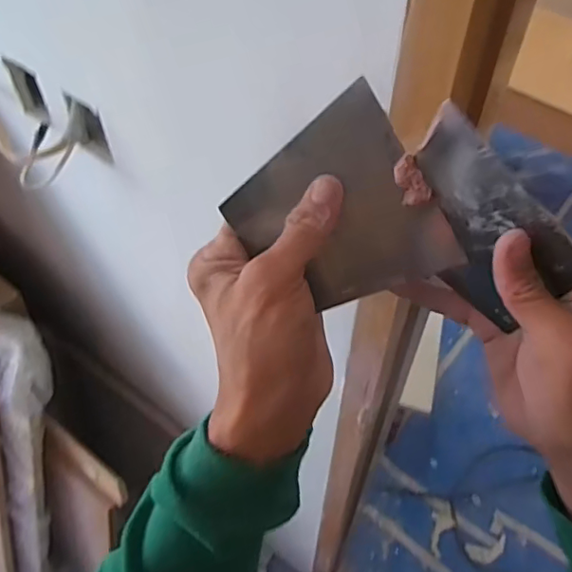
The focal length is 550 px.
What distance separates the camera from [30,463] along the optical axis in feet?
3.54

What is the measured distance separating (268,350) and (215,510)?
3.35 inches

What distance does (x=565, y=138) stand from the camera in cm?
163.4

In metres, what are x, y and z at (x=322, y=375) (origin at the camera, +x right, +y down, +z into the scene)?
(0.021, 0.044, 0.295)

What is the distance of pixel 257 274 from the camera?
26.0 centimetres

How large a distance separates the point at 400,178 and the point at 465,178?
3.4 centimetres

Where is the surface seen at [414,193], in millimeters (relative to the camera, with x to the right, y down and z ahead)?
(67, -48, 273)

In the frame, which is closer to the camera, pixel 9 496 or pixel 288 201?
pixel 288 201

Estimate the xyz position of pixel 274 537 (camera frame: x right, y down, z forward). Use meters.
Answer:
(-0.014, 0.599, 1.459)

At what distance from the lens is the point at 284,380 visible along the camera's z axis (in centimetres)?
26.8

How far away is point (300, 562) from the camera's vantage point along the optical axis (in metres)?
1.44

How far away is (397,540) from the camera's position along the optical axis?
1.49m

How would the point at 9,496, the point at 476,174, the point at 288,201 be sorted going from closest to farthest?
1. the point at 476,174
2. the point at 288,201
3. the point at 9,496

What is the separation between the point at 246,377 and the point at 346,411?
0.40m

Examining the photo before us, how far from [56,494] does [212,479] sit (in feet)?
3.35

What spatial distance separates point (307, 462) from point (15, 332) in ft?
2.75

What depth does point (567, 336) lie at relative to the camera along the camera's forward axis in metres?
0.24

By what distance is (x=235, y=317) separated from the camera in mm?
267

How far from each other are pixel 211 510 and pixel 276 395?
65 millimetres

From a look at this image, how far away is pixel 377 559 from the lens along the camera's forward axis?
1468mm

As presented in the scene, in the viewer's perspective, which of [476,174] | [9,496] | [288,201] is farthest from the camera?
[9,496]

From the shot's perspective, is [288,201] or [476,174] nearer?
[476,174]
